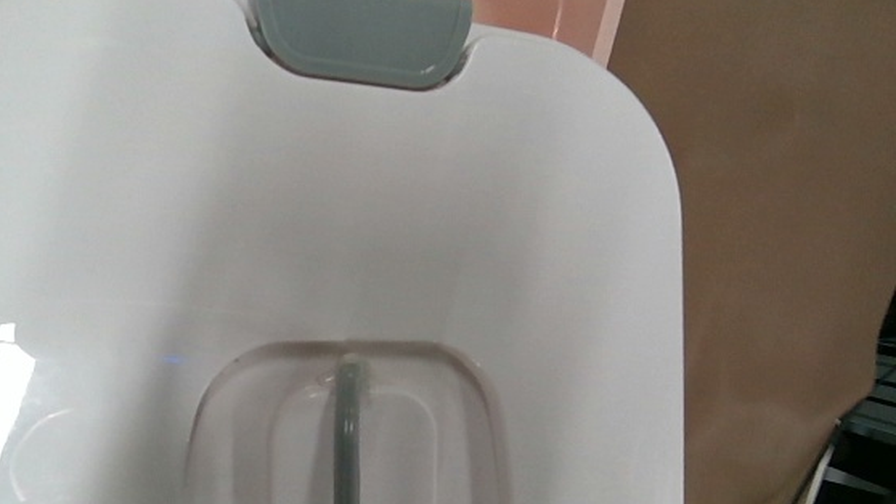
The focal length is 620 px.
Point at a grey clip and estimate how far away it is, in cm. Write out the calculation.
Location: (329, 26)
Endpoints: (254, 11), (461, 50)
Span in pixels = √((461 - 254)² + (50 - 11)²) = 211 px
Real span ≈ 6.3 cm
Depth = focal length × real span / span in pixels = 620 × 6.3 / 211 = 18.5 cm
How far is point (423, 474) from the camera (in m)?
0.211
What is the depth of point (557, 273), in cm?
21.4
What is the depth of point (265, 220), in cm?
19.3
